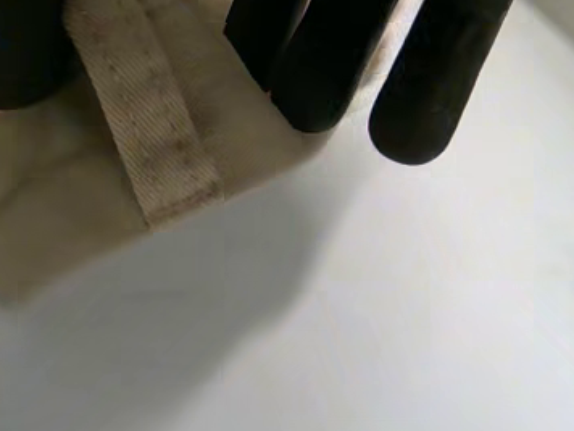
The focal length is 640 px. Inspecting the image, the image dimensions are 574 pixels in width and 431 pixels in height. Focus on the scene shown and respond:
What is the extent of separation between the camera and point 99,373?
0.377 ft

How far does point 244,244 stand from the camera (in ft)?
0.520

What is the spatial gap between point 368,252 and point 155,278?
2.90 inches

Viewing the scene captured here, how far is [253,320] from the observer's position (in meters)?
0.146

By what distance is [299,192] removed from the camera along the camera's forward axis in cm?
18.4

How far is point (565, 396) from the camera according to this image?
8.16 inches

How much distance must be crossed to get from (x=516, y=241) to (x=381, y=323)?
0.101m

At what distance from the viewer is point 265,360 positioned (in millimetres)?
141

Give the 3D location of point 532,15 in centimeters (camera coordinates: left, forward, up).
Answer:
(-21.6, 56.9, 17.7)

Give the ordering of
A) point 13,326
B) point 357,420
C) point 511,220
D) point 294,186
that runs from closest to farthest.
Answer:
1. point 13,326
2. point 357,420
3. point 294,186
4. point 511,220

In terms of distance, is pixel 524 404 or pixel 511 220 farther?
pixel 511 220

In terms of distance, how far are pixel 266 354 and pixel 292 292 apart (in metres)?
0.021

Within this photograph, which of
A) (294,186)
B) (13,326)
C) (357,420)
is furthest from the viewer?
(294,186)

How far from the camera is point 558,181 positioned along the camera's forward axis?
318 millimetres

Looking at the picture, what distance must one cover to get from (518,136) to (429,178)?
10.9cm

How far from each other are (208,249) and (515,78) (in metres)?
0.297

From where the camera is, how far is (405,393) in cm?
16.3

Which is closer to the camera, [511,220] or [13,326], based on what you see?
[13,326]

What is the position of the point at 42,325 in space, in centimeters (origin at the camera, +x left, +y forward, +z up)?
(4.4, 11.3, -2.0)

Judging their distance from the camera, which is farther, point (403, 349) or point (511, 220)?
point (511, 220)

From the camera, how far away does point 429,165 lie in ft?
0.803

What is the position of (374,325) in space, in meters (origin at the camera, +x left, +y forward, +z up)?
(-0.022, 0.171, -0.028)

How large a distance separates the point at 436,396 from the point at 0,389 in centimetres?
10.9
